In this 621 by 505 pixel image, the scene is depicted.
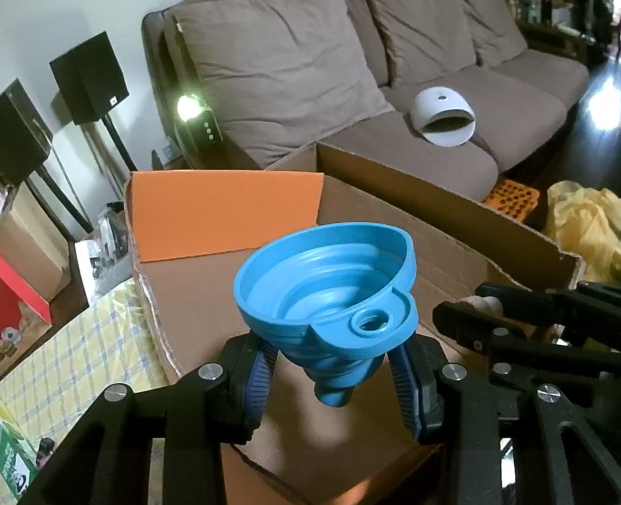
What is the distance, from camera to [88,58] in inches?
22.77

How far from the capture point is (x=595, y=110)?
152.6 centimetres

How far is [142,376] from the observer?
0.937ft

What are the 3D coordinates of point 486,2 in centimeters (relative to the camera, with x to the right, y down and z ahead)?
(83.5, -119.4, 104.3)

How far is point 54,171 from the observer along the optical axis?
2.656ft

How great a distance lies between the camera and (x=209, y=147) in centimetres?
60.4

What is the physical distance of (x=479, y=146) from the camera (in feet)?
2.508

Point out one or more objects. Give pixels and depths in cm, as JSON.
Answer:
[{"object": "open cardboard box", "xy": [228, 211], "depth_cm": 33.6}, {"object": "blue collapsible funnel", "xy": [328, 298], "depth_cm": 12.6}, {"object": "yellow checked cloth", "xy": [70, 363], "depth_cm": 30.8}]

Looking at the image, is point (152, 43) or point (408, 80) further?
point (408, 80)

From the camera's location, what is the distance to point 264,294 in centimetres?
11.4

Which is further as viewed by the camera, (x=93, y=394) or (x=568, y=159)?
(x=568, y=159)

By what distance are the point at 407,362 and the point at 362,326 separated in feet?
0.058

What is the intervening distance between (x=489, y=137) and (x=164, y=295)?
87.2cm

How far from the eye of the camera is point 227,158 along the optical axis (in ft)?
1.953

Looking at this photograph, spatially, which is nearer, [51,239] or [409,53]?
[51,239]

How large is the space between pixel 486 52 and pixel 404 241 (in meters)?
1.551

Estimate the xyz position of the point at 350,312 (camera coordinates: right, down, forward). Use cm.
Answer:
(1.0, 1.6, 8.5)

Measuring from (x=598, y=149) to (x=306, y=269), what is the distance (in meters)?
2.091
